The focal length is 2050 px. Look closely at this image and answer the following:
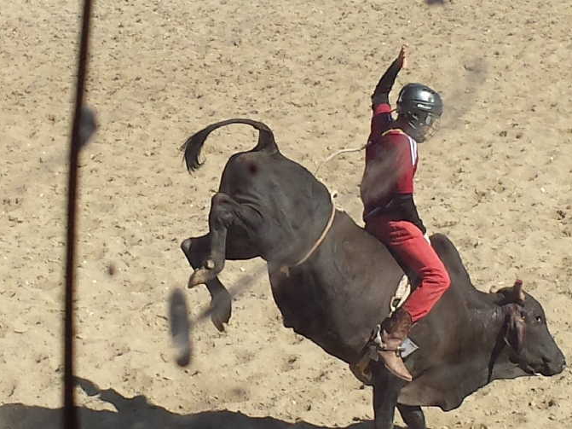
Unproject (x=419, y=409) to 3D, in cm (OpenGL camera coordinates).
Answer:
(75, -110, -1153)

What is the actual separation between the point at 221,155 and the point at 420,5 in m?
10.4

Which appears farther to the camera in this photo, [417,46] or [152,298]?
[417,46]

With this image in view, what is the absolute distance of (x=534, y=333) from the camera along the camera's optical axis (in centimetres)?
1120

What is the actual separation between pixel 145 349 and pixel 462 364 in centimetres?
277

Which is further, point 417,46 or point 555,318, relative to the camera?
point 417,46

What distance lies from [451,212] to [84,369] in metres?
5.29

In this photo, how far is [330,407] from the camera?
1237cm

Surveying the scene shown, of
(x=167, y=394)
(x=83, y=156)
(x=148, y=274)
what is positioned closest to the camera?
(x=167, y=394)

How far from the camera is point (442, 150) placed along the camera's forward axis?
19.9m

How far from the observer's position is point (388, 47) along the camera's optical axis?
2560 centimetres

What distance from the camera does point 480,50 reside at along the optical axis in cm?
2526

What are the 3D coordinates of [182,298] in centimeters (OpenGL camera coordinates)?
(-72, -59, -1441)

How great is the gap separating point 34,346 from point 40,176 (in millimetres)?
5185

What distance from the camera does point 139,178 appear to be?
18108 millimetres

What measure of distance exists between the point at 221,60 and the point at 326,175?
581 centimetres

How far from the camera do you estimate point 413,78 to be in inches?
919

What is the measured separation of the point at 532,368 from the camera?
37.0ft

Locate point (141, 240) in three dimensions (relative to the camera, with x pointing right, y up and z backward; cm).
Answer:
(-112, -20, -1597)

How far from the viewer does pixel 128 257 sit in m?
15.4

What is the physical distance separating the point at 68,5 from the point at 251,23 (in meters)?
2.92

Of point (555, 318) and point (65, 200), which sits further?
point (65, 200)

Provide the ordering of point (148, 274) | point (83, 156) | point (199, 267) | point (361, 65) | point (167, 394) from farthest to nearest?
1. point (361, 65)
2. point (83, 156)
3. point (148, 274)
4. point (167, 394)
5. point (199, 267)
